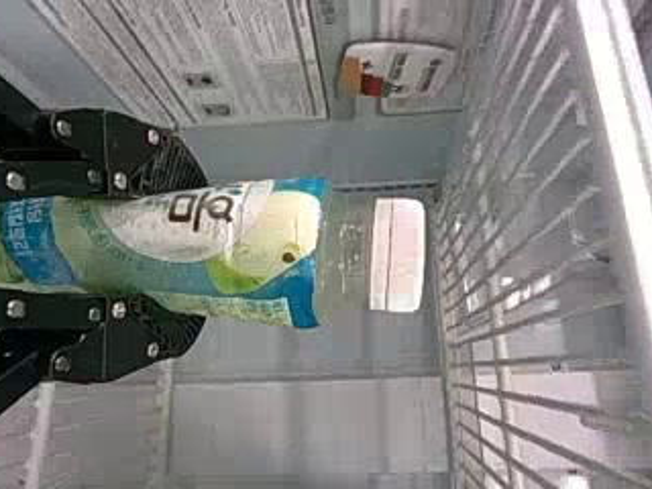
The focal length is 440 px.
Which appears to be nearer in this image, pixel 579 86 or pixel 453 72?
pixel 579 86

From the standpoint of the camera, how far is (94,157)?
134mm

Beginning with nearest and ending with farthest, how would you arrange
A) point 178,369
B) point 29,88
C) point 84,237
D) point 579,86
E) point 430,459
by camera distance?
point 579,86, point 84,237, point 29,88, point 430,459, point 178,369

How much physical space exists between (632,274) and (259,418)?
384 mm

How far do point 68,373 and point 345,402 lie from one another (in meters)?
0.329

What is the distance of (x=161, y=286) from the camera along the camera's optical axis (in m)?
0.150

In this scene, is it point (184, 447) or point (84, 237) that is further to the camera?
point (184, 447)

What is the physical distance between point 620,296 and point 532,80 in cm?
11.2

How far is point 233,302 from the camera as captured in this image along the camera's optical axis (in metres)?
0.149

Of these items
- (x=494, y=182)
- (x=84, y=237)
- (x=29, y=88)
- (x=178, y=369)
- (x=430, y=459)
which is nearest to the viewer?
(x=84, y=237)

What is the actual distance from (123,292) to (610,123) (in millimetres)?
160

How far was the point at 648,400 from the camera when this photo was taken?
0.099m

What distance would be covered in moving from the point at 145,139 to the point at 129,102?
19.3 cm

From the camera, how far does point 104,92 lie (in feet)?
0.996

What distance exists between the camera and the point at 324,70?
28.2 cm

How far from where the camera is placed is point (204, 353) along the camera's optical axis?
1.513 ft

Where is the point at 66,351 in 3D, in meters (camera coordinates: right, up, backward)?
(-0.071, -0.029, -0.124)

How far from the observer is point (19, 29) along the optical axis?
0.820ft

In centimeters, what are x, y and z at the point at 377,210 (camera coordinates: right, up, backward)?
(1.8, 1.1, -14.8)

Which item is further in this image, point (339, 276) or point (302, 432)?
point (302, 432)

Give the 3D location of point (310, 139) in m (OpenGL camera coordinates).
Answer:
(-0.012, 0.086, -0.365)

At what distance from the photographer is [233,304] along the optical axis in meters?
0.149

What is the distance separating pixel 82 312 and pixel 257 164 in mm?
295
